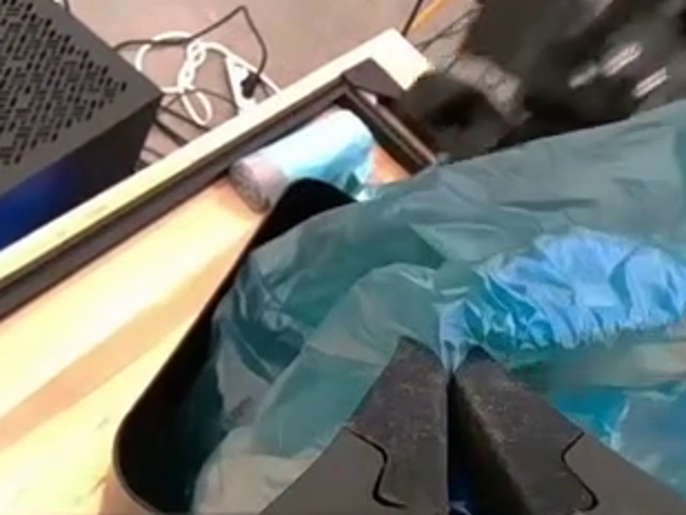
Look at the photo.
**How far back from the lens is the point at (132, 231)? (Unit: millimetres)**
Maybe 583 mm.

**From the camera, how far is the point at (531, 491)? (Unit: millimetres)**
It's about 64 mm away.

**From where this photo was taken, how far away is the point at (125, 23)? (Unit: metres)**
About 1.840 m.

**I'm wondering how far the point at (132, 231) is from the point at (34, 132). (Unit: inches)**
Close to 13.1 in.

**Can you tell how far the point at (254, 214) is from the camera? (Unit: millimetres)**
Close to 658 mm.

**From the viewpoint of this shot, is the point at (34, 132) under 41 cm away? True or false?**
false

